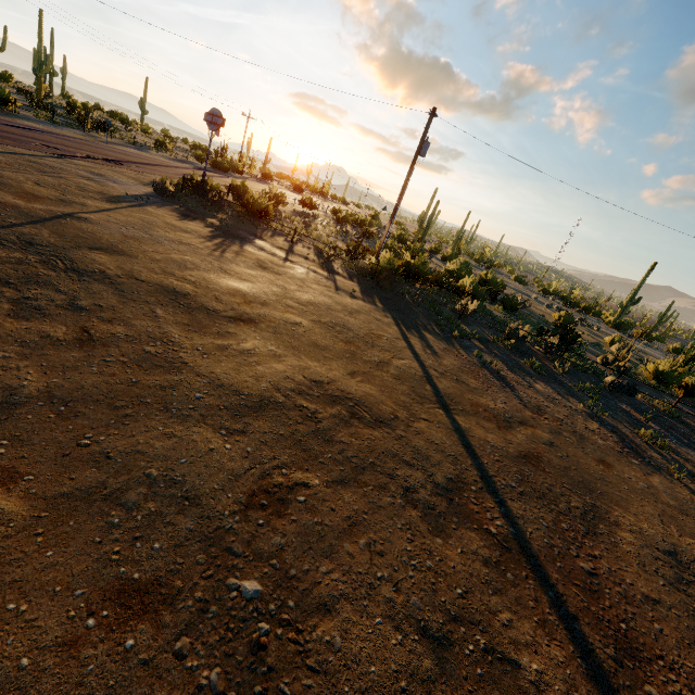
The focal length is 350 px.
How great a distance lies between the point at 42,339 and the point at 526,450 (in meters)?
9.30

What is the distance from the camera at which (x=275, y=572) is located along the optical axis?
352 cm

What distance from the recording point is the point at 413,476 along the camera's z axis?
18.2 feet

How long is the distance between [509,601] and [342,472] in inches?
99.9

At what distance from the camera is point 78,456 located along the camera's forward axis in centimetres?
387

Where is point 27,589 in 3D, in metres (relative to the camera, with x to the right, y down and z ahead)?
(-2.53, 1.91, 2.75)

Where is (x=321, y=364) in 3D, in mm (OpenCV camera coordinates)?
(-575, 379, 7824)

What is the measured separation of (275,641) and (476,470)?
4.46 meters

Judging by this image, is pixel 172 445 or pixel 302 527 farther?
pixel 172 445

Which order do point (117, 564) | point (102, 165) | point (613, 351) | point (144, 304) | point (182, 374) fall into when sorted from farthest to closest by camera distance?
1. point (613, 351)
2. point (102, 165)
3. point (144, 304)
4. point (182, 374)
5. point (117, 564)

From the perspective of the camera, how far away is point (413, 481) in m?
5.45

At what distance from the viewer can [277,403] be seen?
5941 mm

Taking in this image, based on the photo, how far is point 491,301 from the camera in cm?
2761

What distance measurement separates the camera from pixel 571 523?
5988 millimetres

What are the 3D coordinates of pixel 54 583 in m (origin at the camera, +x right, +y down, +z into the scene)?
(-2.39, 1.93, 2.84)

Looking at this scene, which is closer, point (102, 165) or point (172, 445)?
point (172, 445)

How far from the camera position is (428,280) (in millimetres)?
22688

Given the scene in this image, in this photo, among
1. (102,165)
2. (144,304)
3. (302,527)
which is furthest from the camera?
(102,165)

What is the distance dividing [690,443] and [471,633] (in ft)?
48.6

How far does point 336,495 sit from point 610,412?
13020 mm

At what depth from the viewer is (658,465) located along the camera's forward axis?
393 inches

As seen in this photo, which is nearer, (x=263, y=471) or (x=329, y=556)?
(x=329, y=556)

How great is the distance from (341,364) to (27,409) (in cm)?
548
